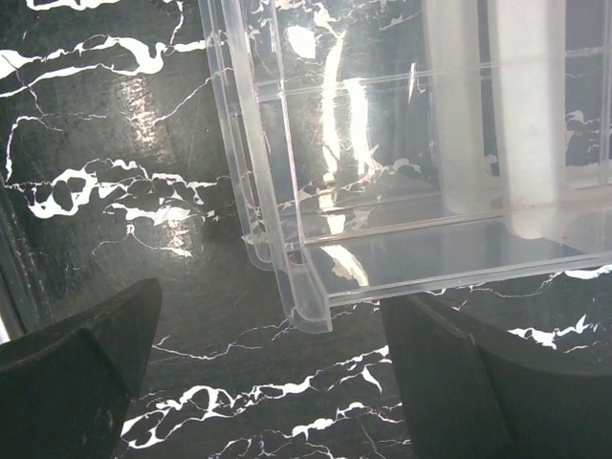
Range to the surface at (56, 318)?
roughly 0.247 meters
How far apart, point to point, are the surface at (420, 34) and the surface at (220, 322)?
roughly 0.206 meters
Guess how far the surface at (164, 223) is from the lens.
roughly 0.242 meters
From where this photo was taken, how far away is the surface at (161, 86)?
roughly 0.225 meters
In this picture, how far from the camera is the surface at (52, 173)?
roughly 0.228 meters
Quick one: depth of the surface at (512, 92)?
roughly 0.247 meters
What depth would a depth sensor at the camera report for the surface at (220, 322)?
roughly 0.259 meters
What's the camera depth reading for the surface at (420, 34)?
roughly 0.236 meters
